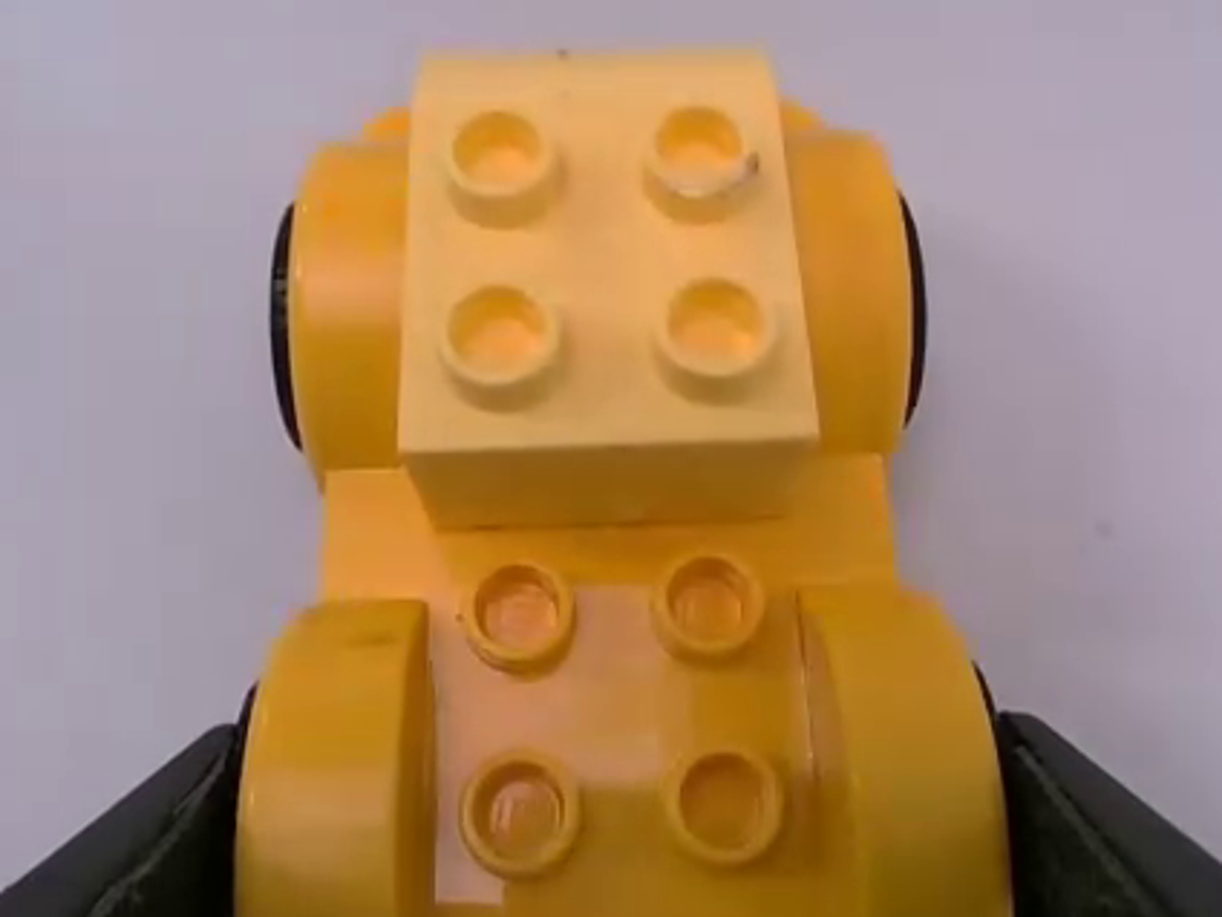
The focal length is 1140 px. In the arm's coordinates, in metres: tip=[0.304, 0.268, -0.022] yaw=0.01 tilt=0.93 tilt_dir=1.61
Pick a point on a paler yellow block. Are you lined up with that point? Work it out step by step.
Paler yellow block: pixel (606, 289)
Where the gripper would land if lowered straight down: (628, 788)
Error right in the picture: about -0.001 m
Error up in the picture: about 0.034 m
Picture right, in the arm's axes = (cos(yaw), sin(yaw)) = (cos(0.01), sin(0.01)) = (1.000, 0.010)
Picture up, in the arm's axes = (-sin(yaw), cos(yaw)) = (-0.010, 1.000)
Move = error right * picture right + error up * picture up = -0.001 * (1.000, 0.010) + 0.034 * (-0.010, 1.000) = (-0.001, 0.034) m
Goal = tip + move = (0.304, 0.268) + (-0.001, 0.034) = (0.303, 0.302) m
Distance to move = sqrt((-0.001)^2 + 0.034^2) = 0.034 m
Lined up (within 0.02 m)? 0.034 >= 0.02, so no
